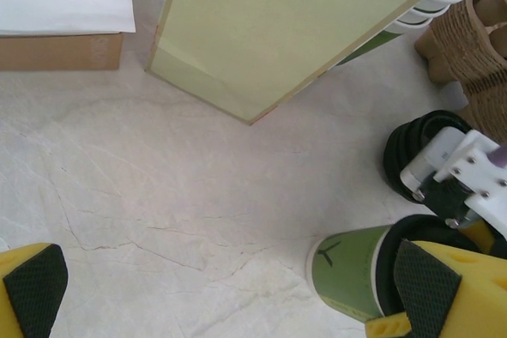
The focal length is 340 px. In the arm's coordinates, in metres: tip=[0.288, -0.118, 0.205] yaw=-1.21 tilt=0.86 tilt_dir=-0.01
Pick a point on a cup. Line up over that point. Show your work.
Cup: at (348, 269)
Where the gripper would land: (135, 252)
Error right in the image ≈ 0.141 m
Error up in the image ≈ -0.012 m
Image right, in the arm's axes = (cos(yaw), sin(yaw)) = (cos(-1.21), sin(-1.21)) = (0.353, -0.936)
Image up, in the arm's axes = (-sin(yaw), cos(yaw)) = (0.936, 0.353)
Move = error right × image right + error up × image up = 0.141 × (0.353, -0.936) + (-0.012) × (0.936, 0.353) = (0.039, -0.136) m
New position = tip + move = (0.288, -0.118) + (0.039, -0.136) = (0.327, -0.254) m
Length of the move = √(0.039² + (-0.136)²) = 0.141 m
Lined up before the move (within 0.02 m)? 0.141 ≥ 0.02, so no
